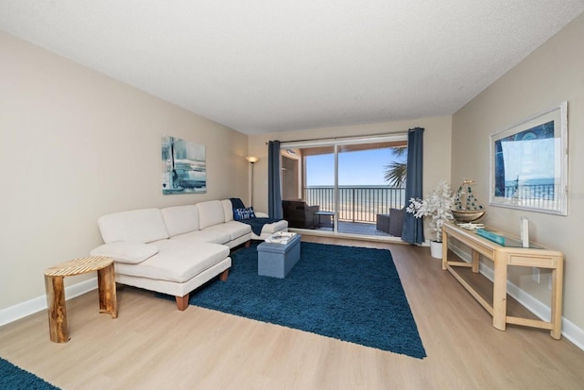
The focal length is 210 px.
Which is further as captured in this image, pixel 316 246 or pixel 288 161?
pixel 288 161

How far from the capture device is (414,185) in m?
3.84

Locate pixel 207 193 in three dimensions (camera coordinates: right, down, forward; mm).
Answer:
(-1565, -33, 3856)

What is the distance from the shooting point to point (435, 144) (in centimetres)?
381

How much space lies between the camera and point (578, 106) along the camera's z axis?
149 cm

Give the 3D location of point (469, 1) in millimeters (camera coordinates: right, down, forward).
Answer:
(1181, -1290, 1393)

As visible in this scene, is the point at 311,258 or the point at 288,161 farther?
the point at 288,161

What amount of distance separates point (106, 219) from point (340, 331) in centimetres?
253

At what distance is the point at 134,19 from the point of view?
1558 millimetres

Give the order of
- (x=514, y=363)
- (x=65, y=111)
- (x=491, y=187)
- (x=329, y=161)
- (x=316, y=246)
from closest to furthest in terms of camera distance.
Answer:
(x=514, y=363)
(x=65, y=111)
(x=491, y=187)
(x=316, y=246)
(x=329, y=161)

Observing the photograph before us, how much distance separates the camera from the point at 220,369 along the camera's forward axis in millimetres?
1258

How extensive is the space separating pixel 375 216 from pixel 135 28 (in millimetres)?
4901

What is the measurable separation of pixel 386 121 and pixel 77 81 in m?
4.44

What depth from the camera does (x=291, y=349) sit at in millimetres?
1411

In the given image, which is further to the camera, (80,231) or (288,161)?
(288,161)

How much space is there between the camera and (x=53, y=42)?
182 centimetres

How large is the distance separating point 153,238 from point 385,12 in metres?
3.15

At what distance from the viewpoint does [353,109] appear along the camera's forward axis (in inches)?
134

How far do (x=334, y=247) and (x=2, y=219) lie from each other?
12.3 feet

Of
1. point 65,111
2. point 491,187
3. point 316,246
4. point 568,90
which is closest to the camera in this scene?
point 568,90

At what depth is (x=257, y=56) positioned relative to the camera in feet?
6.57

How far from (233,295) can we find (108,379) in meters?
1.01

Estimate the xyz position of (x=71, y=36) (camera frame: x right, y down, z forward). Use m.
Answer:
(-1.84, -1.33, 1.75)
